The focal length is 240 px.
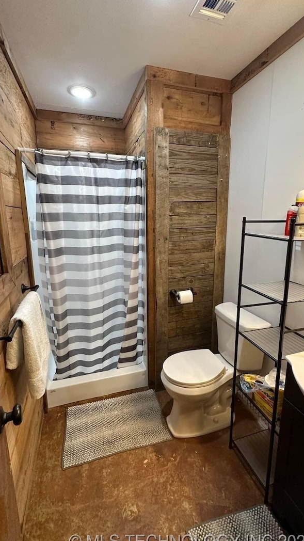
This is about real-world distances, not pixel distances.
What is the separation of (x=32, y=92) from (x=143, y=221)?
50.9 inches

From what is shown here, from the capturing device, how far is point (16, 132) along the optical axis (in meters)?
1.42

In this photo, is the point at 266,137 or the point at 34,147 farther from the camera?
the point at 34,147

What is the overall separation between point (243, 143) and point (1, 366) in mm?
1933

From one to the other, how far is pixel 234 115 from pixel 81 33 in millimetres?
1107

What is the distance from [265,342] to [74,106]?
92.3 inches

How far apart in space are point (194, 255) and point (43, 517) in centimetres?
175

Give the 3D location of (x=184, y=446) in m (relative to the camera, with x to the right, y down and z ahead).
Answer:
(0.21, 1.13, 1.56)

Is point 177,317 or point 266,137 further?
point 177,317

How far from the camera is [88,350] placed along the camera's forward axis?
1.94 metres

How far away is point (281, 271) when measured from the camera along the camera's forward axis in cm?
144

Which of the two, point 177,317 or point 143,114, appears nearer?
point 143,114

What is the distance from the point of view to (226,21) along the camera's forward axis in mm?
1169

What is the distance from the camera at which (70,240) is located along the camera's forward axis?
5.56ft

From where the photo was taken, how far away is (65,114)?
212 cm

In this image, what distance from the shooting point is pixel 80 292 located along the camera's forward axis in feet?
5.91

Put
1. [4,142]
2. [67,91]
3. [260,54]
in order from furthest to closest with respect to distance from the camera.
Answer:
1. [67,91]
2. [260,54]
3. [4,142]

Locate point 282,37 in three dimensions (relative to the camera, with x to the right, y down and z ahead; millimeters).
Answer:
(710, -1271, 1256)

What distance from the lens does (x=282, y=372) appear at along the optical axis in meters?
1.24

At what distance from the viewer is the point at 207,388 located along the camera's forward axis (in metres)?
1.48

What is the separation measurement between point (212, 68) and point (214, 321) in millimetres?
1878

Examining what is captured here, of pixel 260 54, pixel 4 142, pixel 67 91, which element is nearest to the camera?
pixel 4 142

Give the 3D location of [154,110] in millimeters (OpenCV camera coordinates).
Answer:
(14, -1098, 1596)
